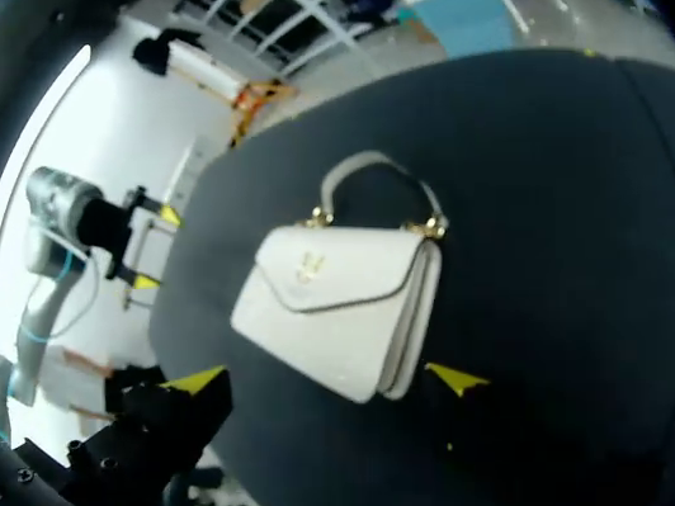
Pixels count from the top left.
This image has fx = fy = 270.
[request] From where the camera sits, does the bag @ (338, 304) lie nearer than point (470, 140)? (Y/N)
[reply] Y.
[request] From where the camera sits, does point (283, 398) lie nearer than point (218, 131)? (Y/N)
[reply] Y.
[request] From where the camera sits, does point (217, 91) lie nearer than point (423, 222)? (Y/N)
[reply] N.
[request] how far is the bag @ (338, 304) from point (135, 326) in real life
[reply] 280.7 centimeters.
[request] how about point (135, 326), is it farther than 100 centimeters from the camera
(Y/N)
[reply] Y.
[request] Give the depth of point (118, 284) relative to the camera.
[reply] 190.5 centimeters.
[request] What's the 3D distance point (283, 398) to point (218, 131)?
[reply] 304.2 centimeters.
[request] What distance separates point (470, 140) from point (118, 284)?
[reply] 277.4 centimeters.
